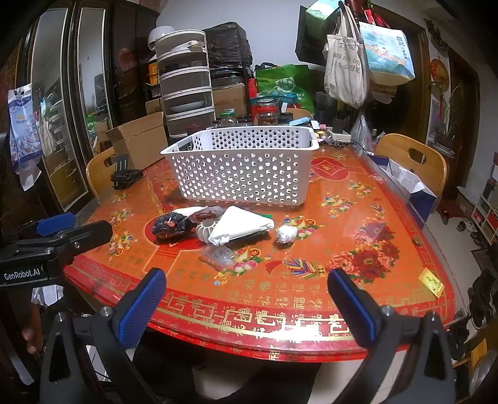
In the real scene, the red patterned table at [358, 218] and the cardboard box at [140, 140] are separated by 29 inches, point to point.
Between the cardboard box at [140, 140] and the white perforated basket at [243, 168], the more distant from the lens is the cardboard box.
Between the white triangular cloth packet at [240, 224] and the black holder at [124, 174], the nearer to the camera turns out to be the white triangular cloth packet.
